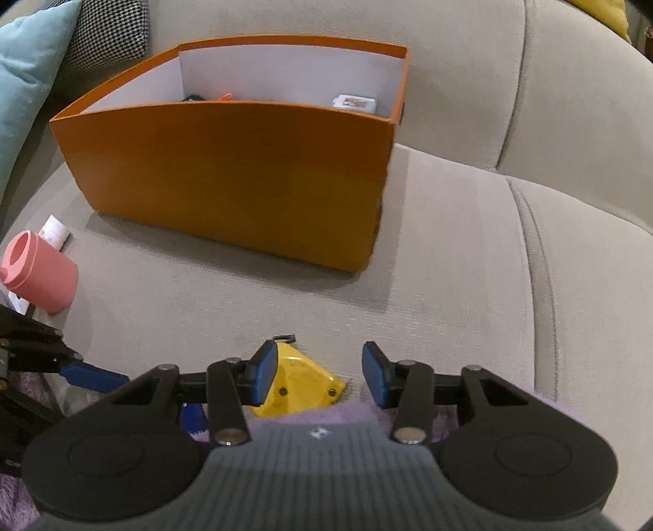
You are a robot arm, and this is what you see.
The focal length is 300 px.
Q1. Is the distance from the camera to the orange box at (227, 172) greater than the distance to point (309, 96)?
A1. no

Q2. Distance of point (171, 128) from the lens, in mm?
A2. 149mm

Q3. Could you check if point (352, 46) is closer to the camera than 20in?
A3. yes

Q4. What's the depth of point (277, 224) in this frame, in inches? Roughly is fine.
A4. 8in

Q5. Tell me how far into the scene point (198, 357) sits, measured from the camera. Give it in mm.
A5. 185mm

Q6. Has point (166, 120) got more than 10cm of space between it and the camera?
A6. yes

